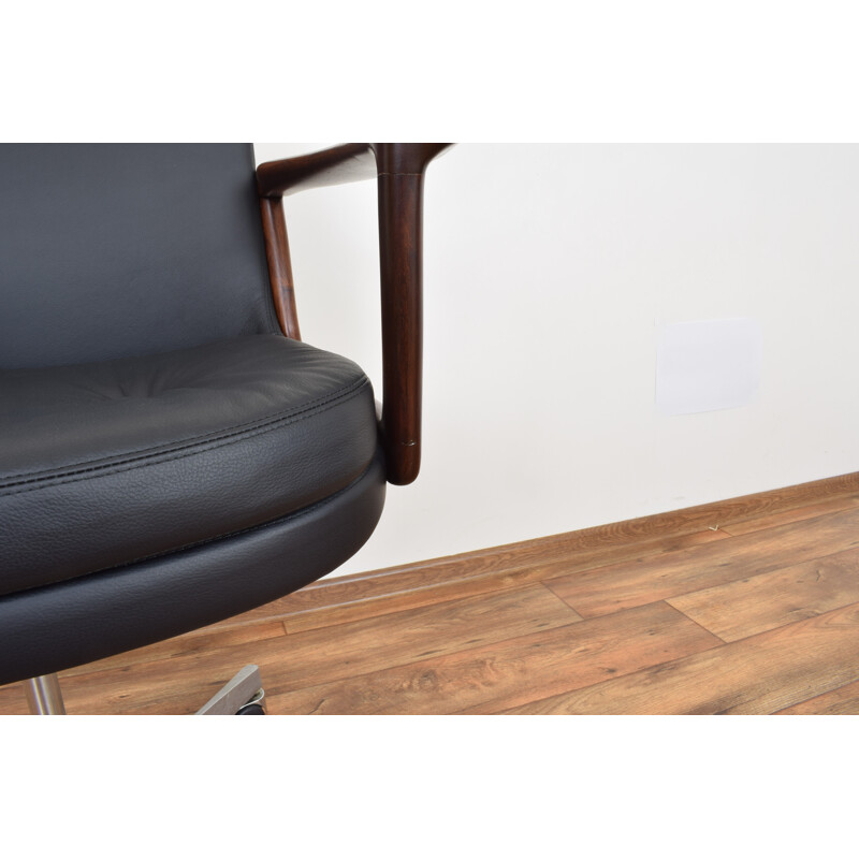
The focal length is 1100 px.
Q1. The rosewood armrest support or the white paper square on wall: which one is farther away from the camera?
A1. the white paper square on wall

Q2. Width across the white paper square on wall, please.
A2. about 0.15 metres

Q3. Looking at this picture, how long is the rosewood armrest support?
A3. about 0.31 metres

